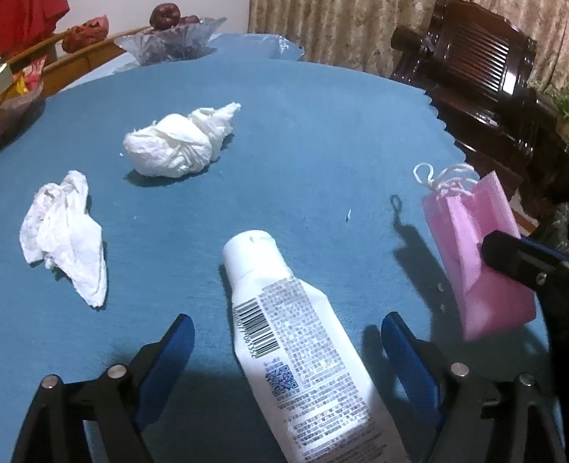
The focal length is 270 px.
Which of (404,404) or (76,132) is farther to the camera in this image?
(76,132)

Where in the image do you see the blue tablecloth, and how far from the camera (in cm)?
(310, 121), 26.5 cm

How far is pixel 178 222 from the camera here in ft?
0.534

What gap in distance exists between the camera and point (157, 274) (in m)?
0.137

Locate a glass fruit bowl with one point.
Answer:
(171, 41)

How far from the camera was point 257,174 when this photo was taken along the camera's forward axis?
198mm

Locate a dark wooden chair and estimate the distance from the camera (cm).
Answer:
(475, 60), 103.4 cm

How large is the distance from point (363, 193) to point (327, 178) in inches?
1.19

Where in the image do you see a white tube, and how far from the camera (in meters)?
(288, 338), 0.105 meters

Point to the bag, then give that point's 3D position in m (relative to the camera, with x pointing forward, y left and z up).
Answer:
(475, 260), at (0.105, -0.093, -0.013)

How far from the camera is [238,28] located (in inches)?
72.87

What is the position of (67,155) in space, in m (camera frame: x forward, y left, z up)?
(0.222, 0.251, 0.091)

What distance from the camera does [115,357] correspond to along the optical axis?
0.103 metres

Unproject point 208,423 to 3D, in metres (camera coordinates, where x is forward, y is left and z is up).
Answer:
(0.090, 0.034, -0.082)

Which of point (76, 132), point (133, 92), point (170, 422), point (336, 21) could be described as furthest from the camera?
point (336, 21)

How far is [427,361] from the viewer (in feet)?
0.229

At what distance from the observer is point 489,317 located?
0.306ft

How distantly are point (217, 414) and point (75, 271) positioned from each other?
0.109 m

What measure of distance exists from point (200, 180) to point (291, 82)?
0.240 metres

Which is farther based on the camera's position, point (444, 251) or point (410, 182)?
point (410, 182)

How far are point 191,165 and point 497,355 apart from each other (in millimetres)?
245

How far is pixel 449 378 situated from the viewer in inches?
2.36
